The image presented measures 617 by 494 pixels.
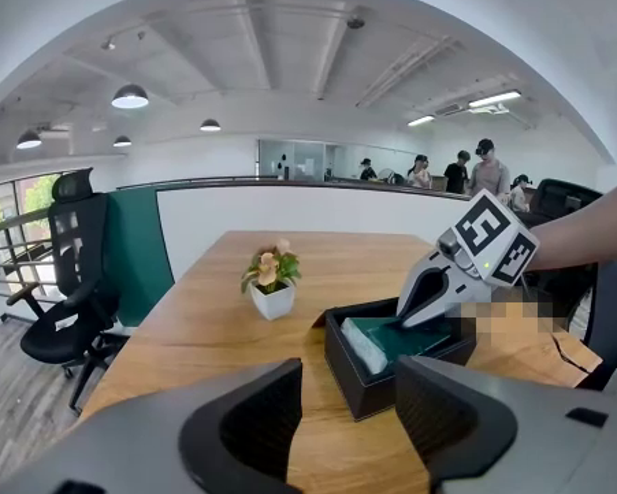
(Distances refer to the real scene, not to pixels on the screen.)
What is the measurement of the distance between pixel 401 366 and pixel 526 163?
5.521 meters

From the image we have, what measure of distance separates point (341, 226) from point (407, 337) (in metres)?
0.860

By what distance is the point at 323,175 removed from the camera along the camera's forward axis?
20.093 ft

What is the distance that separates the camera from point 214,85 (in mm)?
4701

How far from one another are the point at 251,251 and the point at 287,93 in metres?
6.354

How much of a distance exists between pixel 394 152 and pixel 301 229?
240.77 inches

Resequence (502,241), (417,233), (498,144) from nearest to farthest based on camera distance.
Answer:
(502,241) < (417,233) < (498,144)

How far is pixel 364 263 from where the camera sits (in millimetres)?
680

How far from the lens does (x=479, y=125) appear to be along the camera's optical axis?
150.85 inches

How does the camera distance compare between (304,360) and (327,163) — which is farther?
(327,163)

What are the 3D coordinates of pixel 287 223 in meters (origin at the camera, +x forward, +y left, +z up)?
(1.039, 0.104, 0.116)

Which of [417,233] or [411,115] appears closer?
[417,233]

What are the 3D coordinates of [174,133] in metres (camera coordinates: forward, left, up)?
(5.638, 4.279, 3.507)

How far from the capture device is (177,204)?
3.207ft

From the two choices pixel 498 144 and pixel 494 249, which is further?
pixel 498 144

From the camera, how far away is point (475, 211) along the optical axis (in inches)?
7.21

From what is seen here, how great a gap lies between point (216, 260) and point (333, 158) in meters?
5.947

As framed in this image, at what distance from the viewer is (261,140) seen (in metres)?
5.780

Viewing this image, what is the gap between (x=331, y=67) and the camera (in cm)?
396.5

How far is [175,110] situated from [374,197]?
744.3 cm

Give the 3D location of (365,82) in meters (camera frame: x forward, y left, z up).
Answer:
(4.398, -1.321, 4.273)

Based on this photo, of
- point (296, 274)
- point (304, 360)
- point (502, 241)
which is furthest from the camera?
point (296, 274)

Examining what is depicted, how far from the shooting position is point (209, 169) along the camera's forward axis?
6.059 meters
